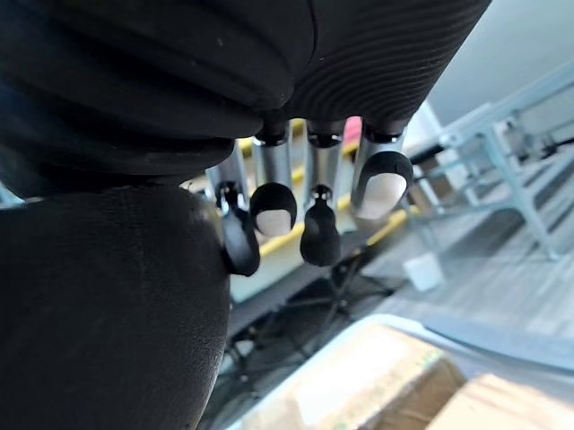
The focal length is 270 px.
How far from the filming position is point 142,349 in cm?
5.9

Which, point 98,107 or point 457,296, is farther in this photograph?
point 457,296

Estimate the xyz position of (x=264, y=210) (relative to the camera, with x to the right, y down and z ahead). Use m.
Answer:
(-0.007, -0.007, 0.110)

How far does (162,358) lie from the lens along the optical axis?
6.5 centimetres

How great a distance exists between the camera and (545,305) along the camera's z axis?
864mm

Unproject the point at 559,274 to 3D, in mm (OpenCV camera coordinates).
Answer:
(997, 169, 952)

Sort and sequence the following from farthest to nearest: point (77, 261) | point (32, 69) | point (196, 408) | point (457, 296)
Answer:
1. point (457, 296)
2. point (196, 408)
3. point (77, 261)
4. point (32, 69)

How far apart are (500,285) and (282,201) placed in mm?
1334

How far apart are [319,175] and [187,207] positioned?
7.1cm

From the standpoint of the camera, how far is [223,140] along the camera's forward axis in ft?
0.22

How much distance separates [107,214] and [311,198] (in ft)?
0.29

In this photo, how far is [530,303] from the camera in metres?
0.91

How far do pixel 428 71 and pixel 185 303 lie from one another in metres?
0.09

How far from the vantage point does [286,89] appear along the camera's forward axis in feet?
0.20

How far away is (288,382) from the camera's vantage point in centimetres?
33.5

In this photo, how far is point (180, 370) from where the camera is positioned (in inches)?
2.85

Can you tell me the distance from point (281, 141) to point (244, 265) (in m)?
0.05

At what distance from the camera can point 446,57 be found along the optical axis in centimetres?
6.8

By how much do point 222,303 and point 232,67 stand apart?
2.66 inches

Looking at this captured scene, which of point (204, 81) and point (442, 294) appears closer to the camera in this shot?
point (204, 81)

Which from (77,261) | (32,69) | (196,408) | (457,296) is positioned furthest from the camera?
(457,296)

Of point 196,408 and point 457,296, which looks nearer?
point 196,408

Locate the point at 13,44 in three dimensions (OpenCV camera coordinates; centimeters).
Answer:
(-3.7, -2.6, 3.7)
